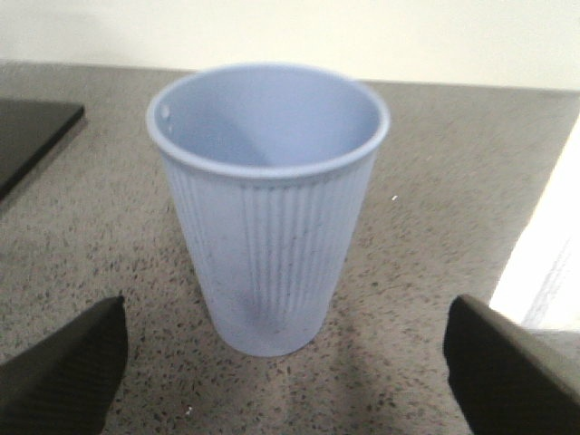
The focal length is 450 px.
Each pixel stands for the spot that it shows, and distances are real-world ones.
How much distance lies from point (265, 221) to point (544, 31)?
0.394 metres

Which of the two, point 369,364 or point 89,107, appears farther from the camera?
point 89,107

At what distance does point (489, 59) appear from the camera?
0.423 m

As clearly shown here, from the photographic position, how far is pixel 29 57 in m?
0.453

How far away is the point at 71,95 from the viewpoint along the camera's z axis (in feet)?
1.318

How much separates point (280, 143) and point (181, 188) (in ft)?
0.211

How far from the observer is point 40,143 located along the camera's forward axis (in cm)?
32.2

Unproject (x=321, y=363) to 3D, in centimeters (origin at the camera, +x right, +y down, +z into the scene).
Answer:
(1.5, 6.9, 19.8)

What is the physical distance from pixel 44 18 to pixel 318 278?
41.1cm

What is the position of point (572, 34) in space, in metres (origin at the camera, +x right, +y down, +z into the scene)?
(0.256, -0.155, 0.404)

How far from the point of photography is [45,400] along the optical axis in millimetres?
71

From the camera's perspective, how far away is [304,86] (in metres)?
0.179

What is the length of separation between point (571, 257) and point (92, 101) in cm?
38.1

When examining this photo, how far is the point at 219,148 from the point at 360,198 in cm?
7.1

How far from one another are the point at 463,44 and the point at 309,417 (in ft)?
1.202

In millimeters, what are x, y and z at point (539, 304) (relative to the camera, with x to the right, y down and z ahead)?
(130, 50, 231)

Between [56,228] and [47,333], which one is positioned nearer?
[47,333]

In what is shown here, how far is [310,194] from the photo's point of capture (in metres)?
0.132

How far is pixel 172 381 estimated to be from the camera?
0.619ft

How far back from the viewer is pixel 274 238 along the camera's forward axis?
14.0 centimetres

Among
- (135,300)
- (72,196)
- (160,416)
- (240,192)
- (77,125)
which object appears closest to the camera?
(240,192)

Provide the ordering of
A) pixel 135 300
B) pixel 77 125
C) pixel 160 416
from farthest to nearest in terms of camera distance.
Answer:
pixel 77 125 → pixel 135 300 → pixel 160 416

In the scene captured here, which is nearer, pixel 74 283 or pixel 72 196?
pixel 74 283
